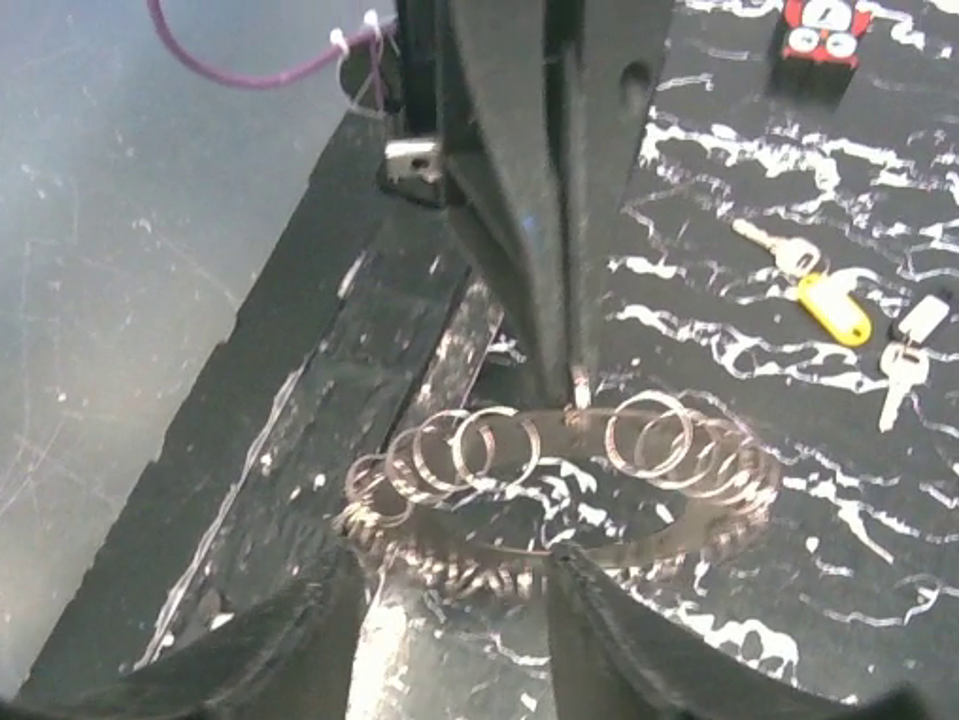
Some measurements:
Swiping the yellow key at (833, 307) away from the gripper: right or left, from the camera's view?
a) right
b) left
a
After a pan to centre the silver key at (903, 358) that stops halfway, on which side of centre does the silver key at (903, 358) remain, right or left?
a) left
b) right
b
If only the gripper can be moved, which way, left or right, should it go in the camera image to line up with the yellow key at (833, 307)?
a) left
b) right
b
